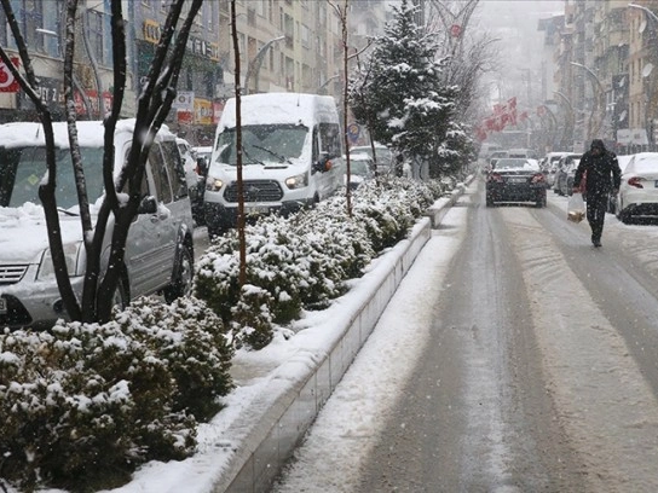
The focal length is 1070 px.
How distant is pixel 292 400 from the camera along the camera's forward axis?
17.4 ft

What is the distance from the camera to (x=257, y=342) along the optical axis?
6.84 m

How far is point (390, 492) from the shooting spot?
15.6 ft

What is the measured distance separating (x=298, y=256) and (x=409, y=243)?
6.05 m

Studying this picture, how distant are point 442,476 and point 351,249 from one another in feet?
17.5

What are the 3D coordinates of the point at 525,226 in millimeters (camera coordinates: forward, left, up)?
(22544, -4171, 423)

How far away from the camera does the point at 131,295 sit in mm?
8620

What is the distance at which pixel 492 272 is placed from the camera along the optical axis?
1353 cm

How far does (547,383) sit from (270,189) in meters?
12.2

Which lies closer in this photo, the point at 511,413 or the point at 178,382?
the point at 178,382

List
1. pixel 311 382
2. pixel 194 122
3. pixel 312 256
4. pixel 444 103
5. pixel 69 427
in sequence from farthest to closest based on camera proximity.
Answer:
pixel 194 122 → pixel 444 103 → pixel 312 256 → pixel 311 382 → pixel 69 427

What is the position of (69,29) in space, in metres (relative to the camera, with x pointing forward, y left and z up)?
(4.70, 1.14, 0.95)

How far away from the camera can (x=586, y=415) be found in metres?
6.10

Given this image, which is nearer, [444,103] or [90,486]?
[90,486]

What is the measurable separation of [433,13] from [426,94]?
20250 millimetres

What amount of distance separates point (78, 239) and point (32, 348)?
4.09 m

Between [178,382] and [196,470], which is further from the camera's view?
[178,382]

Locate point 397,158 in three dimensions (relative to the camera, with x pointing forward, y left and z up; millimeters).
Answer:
(26923, -1728, 2217)

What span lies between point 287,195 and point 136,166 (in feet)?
46.0

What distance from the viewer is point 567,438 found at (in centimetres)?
559

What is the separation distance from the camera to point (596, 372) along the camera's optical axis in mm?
7284

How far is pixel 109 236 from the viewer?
8122mm

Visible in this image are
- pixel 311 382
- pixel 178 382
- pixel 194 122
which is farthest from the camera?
pixel 194 122
